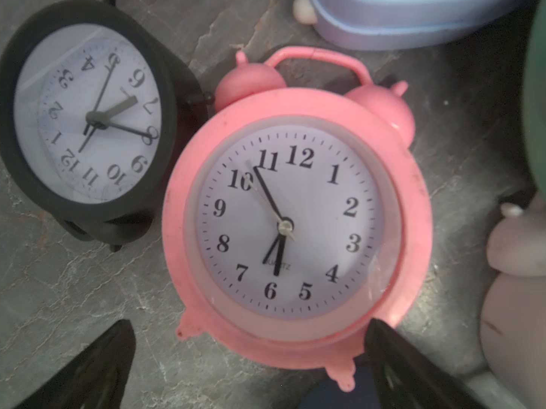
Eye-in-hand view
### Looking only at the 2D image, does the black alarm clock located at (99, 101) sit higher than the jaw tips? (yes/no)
Yes.

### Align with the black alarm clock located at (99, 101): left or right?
I'm going with left.

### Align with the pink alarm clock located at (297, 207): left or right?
I'm going with right.

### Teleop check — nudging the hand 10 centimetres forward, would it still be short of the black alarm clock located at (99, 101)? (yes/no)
no

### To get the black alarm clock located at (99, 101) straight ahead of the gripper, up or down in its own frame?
The gripper should go up.

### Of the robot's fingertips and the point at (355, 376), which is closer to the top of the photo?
The robot's fingertips are closer to the top edge than the point at (355, 376).

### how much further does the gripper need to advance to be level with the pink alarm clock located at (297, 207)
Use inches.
About 0.9 inches along the axis.

